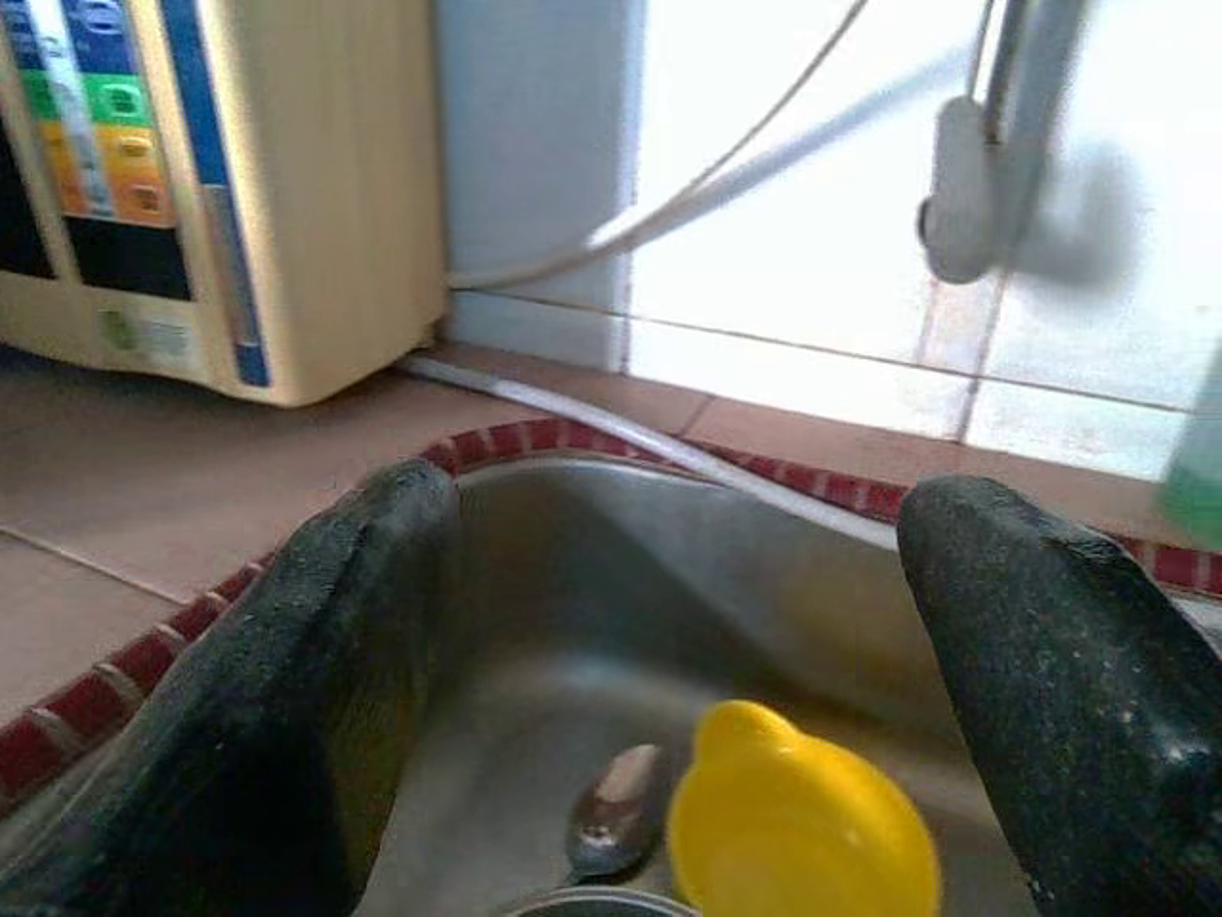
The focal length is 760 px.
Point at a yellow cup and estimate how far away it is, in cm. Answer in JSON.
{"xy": [787, 826], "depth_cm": 31.3}
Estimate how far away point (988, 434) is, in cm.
39.1
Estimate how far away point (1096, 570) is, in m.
0.069
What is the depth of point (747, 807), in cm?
31.8
